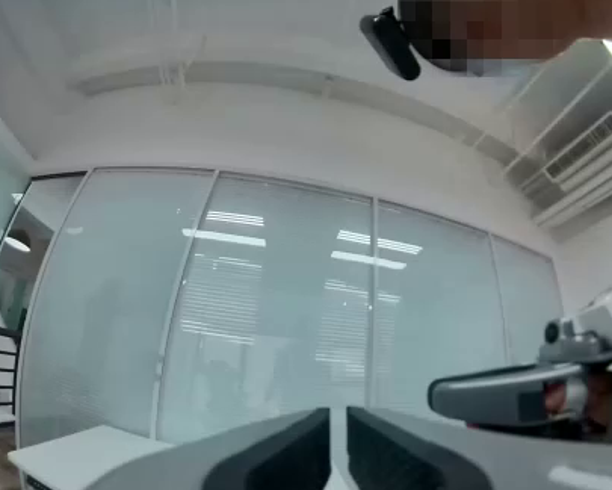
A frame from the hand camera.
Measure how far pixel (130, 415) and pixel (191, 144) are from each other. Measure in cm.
188.2 cm

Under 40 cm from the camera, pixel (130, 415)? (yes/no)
no

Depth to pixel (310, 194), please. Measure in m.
1.615 m

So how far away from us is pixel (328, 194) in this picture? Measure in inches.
64.5 in

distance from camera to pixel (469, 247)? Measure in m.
1.622 m

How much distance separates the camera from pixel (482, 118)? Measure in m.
1.807 m

